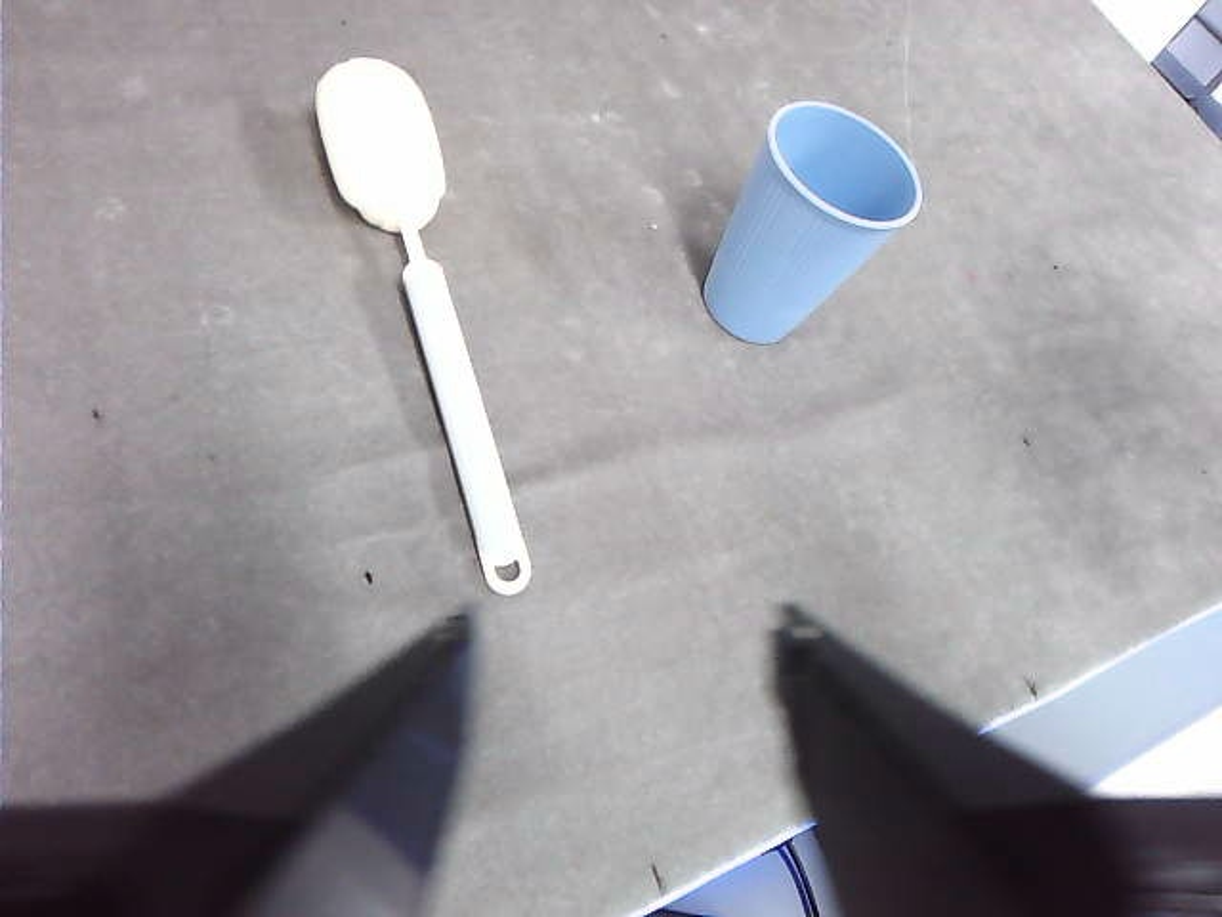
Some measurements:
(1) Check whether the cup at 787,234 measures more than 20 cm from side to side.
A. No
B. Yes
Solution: A.
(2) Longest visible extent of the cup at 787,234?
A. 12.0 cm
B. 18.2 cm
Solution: A.
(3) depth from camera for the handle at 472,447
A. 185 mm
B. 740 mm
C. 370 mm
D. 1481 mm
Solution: C.
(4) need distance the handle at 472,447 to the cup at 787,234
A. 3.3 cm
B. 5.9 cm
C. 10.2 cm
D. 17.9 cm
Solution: D.
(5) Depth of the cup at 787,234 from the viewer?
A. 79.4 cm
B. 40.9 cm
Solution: B.
